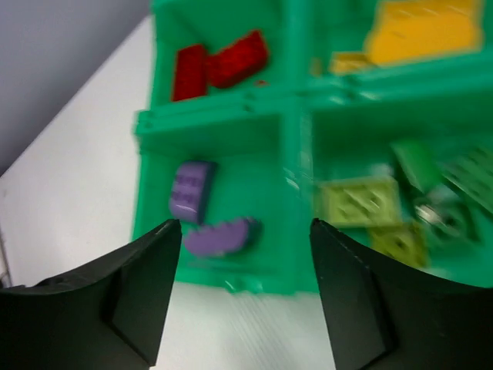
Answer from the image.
Prompt: Need the left-right offset of the purple lego located at column 190, row 189 wrt the fingertips.
Response: left by 5.0 cm

Prompt: gripper has to go right for the green tray located at column 298, row 131? True or false?
Response: true

Prompt: How much reach is still needed along the approach axis to get level with the purple lego located at column 190, row 189?
Response: 9.7 cm

Prompt: tcp to the green tray located at column 298, row 131 along the approach axis, how far
Response: 6.1 cm

